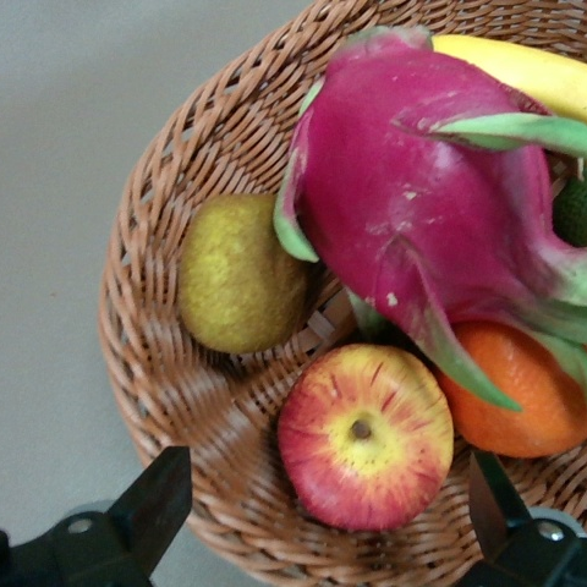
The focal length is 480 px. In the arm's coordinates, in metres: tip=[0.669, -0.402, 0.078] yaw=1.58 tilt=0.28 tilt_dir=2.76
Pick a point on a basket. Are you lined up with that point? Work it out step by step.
Basket: pixel (201, 398)
Where the gripper would land: (330, 475)
Error right in the picture ≈ -0.053 m
Error up in the picture ≈ 0.027 m
Picture right, in the arm's axes = (cos(yaw), sin(yaw)) = (cos(1.58), sin(1.58)) = (-0.009, 1.000)
Picture up, in the arm's axes = (-sin(yaw), cos(yaw)) = (-1.000, -0.009)
Move = error right × picture right + error up × picture up = -0.053 × (-0.009, 1.000) + 0.027 × (-1.000, -0.009) = (-0.027, -0.053) m
Target = tip + move = (0.669, -0.402) + (-0.027, -0.053) = (0.642, -0.455) m
Length of the move = √((-0.027)² + (-0.053)²) = 0.059 m
Lined up (within 0.02 m)? 0.059 ≥ 0.02, so no
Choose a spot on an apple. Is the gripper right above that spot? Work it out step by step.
Apple: pixel (366, 437)
Where the gripper would land: (330, 475)
Error right in the picture ≈ 0.013 m
Error up in the picture ≈ 0.013 m
Picture right, in the arm's axes = (cos(yaw), sin(yaw)) = (cos(1.58), sin(1.58)) = (-0.009, 1.000)
Picture up, in the arm's axes = (-sin(yaw), cos(yaw)) = (-1.000, -0.009)
Move = error right × picture right + error up × picture up = 0.013 × (-0.009, 1.000) + 0.013 × (-1.000, -0.009) = (-0.013, 0.013) m
Target = tip + move = (0.669, -0.402) + (-0.013, 0.013) = (0.656, -0.389) m
Length of the move = √((-0.013)² + 0.013²) = 0.018 m
Lined up (within 0.02 m)? 0.018 < 0.02, so yes
